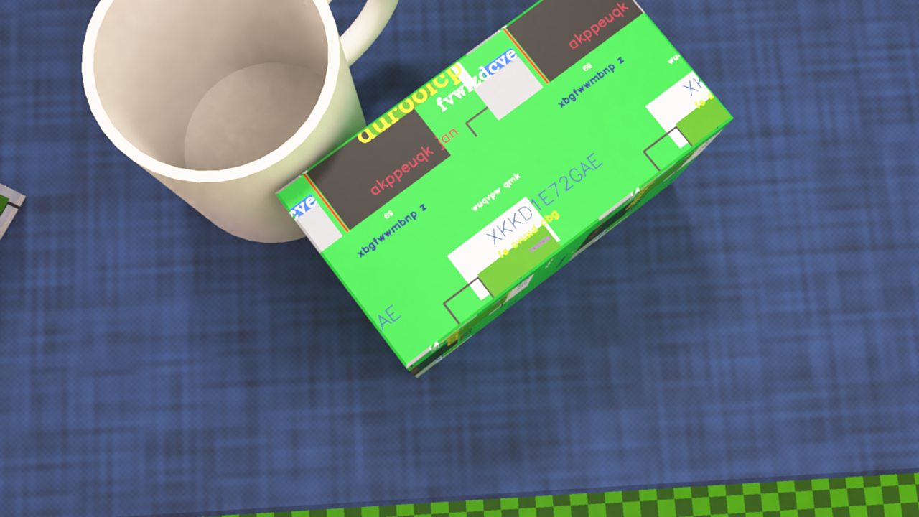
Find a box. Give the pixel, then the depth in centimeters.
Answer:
(503, 170), 27.4 centimeters

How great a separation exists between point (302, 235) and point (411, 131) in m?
0.09

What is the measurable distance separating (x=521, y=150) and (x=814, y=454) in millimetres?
163

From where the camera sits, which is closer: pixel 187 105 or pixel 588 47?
pixel 588 47

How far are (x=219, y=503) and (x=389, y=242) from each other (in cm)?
13.1

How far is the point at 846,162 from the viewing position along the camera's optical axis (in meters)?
0.36

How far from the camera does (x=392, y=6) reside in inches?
12.97

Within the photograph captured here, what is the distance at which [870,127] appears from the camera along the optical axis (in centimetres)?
36.0

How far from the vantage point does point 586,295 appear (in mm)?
349

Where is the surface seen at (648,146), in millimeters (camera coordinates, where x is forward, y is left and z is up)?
(275, -55, 32)

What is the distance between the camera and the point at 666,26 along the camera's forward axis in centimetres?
36.6

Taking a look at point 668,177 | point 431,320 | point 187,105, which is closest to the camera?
point 431,320

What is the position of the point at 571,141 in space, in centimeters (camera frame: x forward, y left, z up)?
(27.5, -3.3, 3.4)

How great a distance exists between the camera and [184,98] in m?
0.34

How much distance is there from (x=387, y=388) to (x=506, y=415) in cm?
4.4

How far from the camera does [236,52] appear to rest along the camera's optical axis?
343 millimetres

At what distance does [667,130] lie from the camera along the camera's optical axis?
27.6 cm

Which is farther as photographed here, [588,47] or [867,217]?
[867,217]
